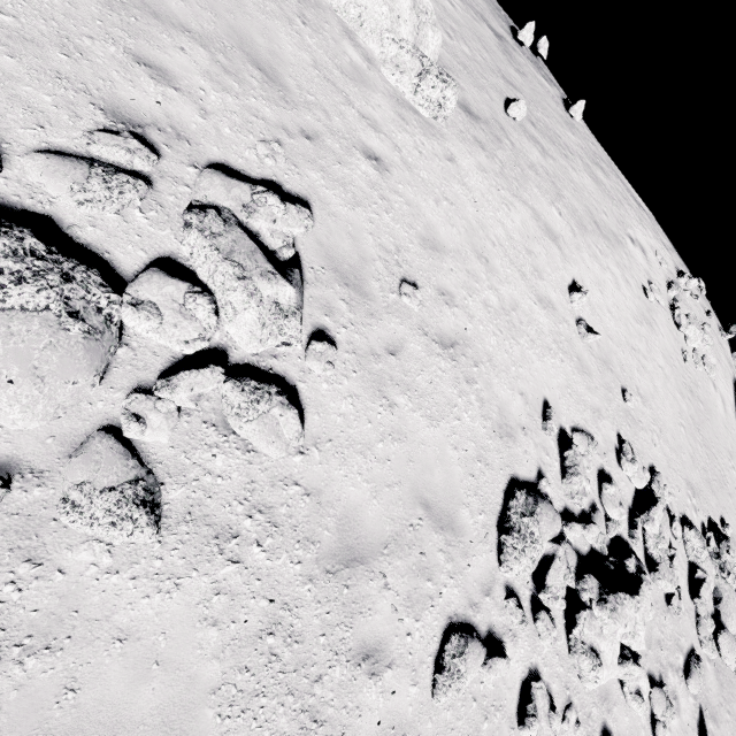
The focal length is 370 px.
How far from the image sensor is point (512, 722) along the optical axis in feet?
18.0

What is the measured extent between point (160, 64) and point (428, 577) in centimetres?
829

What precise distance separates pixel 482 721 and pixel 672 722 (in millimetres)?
6376

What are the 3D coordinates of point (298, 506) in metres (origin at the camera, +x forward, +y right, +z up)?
(4.49, -0.85, -1.69)

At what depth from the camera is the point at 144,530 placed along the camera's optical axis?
3.45m

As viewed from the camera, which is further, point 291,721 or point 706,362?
point 706,362

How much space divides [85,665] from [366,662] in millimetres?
2901

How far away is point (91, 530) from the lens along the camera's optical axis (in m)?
3.27

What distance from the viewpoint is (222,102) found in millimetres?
5695

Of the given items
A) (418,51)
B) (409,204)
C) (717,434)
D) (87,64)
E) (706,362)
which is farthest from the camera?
(706,362)

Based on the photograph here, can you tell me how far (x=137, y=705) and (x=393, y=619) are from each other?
2.86m

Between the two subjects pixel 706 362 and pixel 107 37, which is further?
pixel 706 362

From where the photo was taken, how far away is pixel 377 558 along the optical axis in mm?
4910

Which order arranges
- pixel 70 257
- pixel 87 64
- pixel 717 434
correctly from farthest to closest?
pixel 717 434, pixel 87 64, pixel 70 257

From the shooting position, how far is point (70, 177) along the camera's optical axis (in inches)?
156

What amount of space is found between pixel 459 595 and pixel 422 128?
32.9ft

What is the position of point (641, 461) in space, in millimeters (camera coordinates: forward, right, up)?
(10289, 7636, -2620)

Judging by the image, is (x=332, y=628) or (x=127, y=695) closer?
(x=127, y=695)

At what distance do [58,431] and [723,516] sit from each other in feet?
66.0

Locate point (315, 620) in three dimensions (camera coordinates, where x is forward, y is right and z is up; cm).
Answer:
(421, -60, -289)

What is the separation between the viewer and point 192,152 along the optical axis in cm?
511

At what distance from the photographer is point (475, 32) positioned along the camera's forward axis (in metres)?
13.3

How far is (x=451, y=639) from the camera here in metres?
5.13
